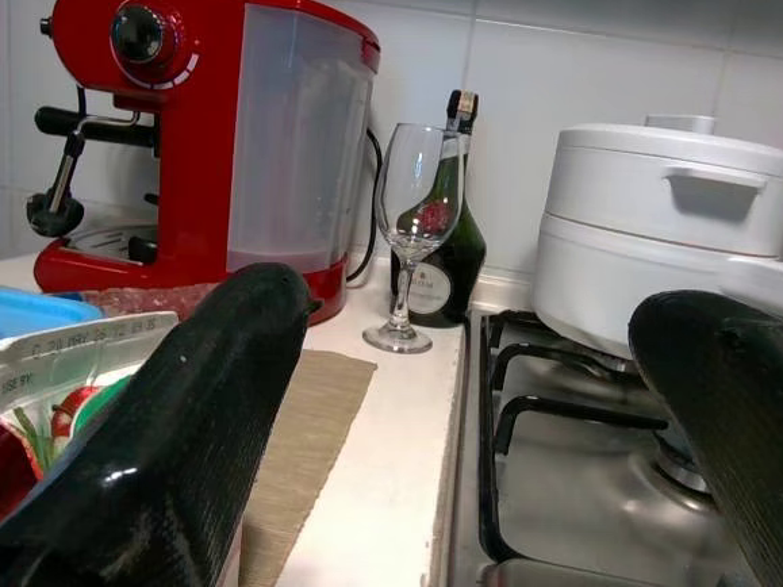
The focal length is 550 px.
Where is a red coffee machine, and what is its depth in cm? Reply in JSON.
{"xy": [203, 141], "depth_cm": 43.8}
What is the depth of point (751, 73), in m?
0.596
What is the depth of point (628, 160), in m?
0.395
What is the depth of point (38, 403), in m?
0.131
